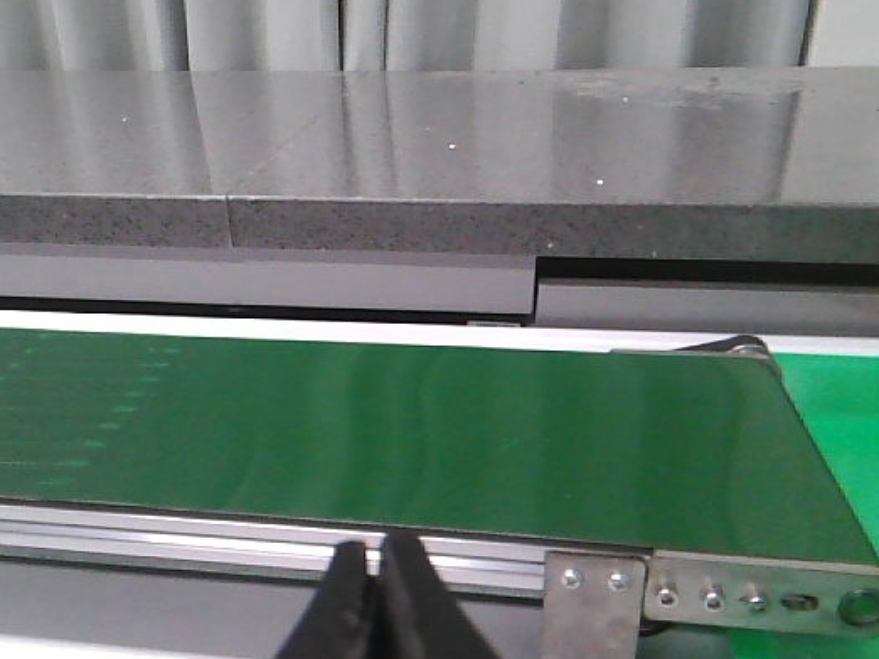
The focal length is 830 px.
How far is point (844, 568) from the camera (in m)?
0.276
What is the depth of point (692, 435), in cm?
35.1
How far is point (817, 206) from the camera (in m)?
0.542
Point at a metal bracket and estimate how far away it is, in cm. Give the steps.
Pixel: (595, 592)
Edge pixels: (545, 625), (637, 630)
Apparent span = sqrt((637 - 545)^2 + (630 - 625)^2) = 92 px
True span: about 3.2 cm
Distance = focal length * true span / apparent span = 830 * 3.2 / 92 = 28.9 cm
